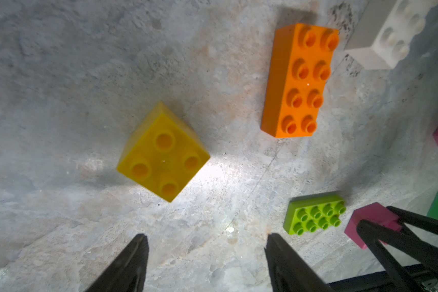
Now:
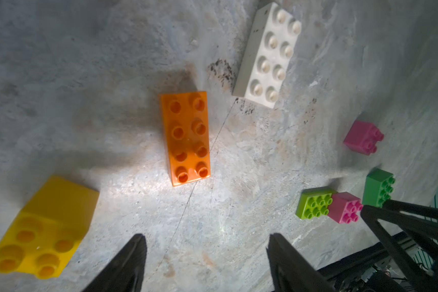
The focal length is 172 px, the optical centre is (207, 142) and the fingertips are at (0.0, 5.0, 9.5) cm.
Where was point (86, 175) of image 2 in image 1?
[188, 110]
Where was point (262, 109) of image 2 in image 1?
[367, 74]
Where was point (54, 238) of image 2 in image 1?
[186, 154]
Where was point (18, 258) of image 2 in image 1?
[151, 166]
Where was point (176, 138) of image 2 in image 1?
[299, 78]
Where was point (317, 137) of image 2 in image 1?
[409, 122]
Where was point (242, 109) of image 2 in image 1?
[348, 69]
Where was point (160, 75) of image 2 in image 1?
[283, 8]
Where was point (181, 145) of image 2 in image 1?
[299, 89]
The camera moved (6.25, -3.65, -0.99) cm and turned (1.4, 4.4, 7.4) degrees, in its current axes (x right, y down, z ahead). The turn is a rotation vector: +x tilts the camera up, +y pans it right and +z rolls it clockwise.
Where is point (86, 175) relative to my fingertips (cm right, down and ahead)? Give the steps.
Same point in image 1: (188, 110)
Lens distortion: small
Corrected for the turn = (188, 110) rotated by (-1.4, -4.4, -7.4) degrees = (171, 118)
Disparity in x = 171 - 86 = 85 px
Pixels from centre = 171 - 207 = -36 px
Depth = (focal length × move right - pixels from centre × move ahead) / disparity = (172 × 6.25 - (-36) × (-0.99)) / 85 = (1075 - 35.64) / 85 = 1039.36 / 85 = 12.2 cm
Right of the camera ≈ -8.5 cm
Down from the camera ≈ 2.1 cm
Offset = (right, down, depth) - fingertips = (-8.5, 2.1, 12.2) - (0.0, 5.0, 9.5) = (-8.5, -2.9, 2.7) cm
If I closed now, would that point be between the fingertips? no
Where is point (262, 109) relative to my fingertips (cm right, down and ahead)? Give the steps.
Same point in image 1: (367, 74)
Lens distortion: small
Corrected for the turn = (367, 74) rotated by (-1.4, -4.4, -7.4) degrees = (334, 65)
Disparity in x = 334 - 262 = 72 px
Pixels from centre = 334 - 207 = 127 px
Depth = (focal length × move right - pixels from centre × move ahead) / disparity = (172 × 6.25 - 127 × (-0.99)) / 72 = (1075 - (-125.73)) / 72 = 1200.73 / 72 = 16.7 cm
Right of the camera = (x - centre x) × depth / focal length = (262 - 207) × 16.7 / 172 = 5.3 cm
Down from the camera = (y - centre y) × depth / focal length = (109 - 142) × 16.7 / 172 = -3.2 cm
Offset = (right, down, depth) - fingertips = (5.3, -3.2, 16.7) - (0.0, 5.0, 9.5) = (5.3, -8.2, 7.2) cm
If I closed now, would that point be between the fingertips? no
